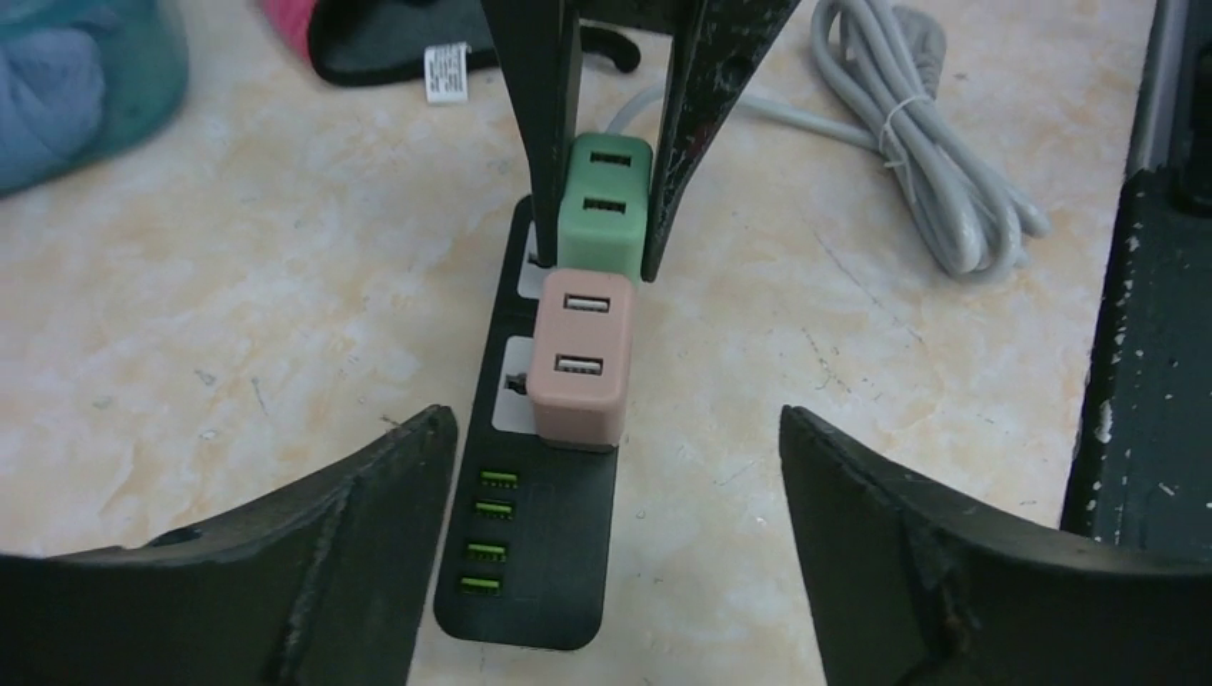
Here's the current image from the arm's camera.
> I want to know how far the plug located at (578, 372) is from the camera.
Around 6.2 inches.
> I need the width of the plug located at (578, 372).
Just about 1.0 inches.
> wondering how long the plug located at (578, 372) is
Approximately 1.9 inches.
